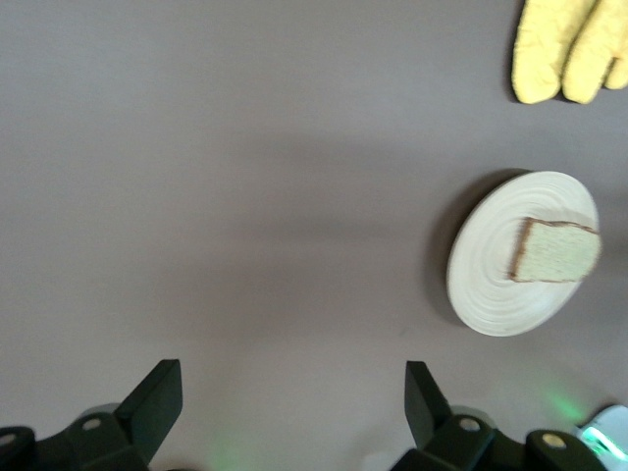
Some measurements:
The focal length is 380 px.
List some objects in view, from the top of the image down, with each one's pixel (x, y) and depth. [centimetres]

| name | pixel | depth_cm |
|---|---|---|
| yellow glove | [548, 29] | 54.2 |
| yellow glove | [599, 55] | 56.2 |
| bread slice | [546, 251] | 65.7 |
| white plate | [481, 291] | 66.7 |

